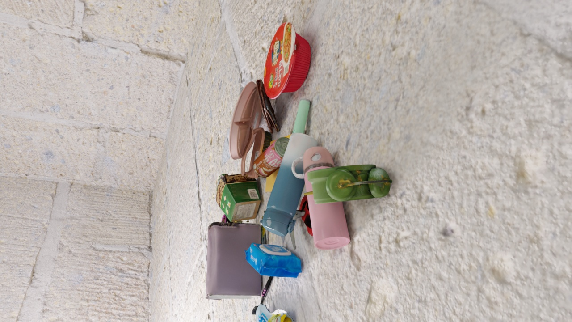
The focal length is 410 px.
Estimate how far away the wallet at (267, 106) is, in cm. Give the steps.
Endpoints: (256, 80), (275, 131)
Physical size ~ 14.8 cm
Size in pixels = sqrt((275 - 256)**2 + (131 - 80)**2) = 54 px
Depth = focal length * physical size / size in pixels = 410 * 14.8 / 54 = 112.4 cm
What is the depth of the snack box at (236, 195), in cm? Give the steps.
Endpoints: (238, 174), (238, 221)
Physical size ~ 13.8 cm
Size in pixels = 221 - 174 = 47 px
Depth = focal length * physical size / size in pixels = 410 * 13.8 / 47 = 120.4 cm
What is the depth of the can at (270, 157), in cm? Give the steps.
Endpoints: (289, 139), (256, 174)
Physical size ~ 12.2 cm
Size in pixels = sqrt((289 - 256)**2 + (174 - 139)**2) = 48 px
Depth = focal length * physical size / size in pixels = 410 * 12.2 / 48 = 104.2 cm
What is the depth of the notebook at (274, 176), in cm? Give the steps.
Endpoints: (286, 136), (266, 192)
Physical size ~ 15.3 cm
Size in pixels = sqrt((286 - 266)**2 + (192 - 136)**2) = 59 px
Depth = focal length * physical size / size in pixels = 410 * 15.3 / 59 = 106.3 cm
